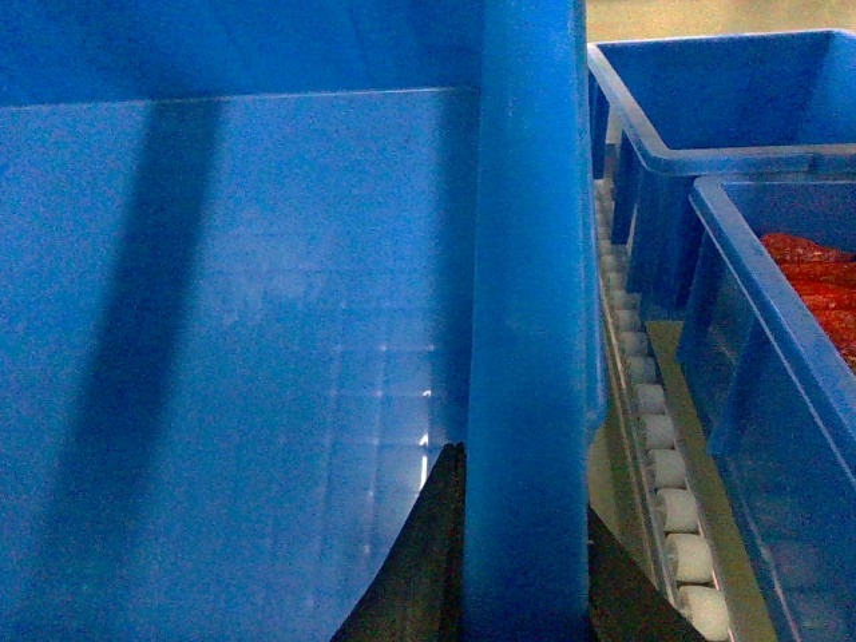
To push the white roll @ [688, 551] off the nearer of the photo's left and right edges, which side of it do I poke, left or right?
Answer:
Left.
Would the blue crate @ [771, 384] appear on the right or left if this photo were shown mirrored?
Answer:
Left.
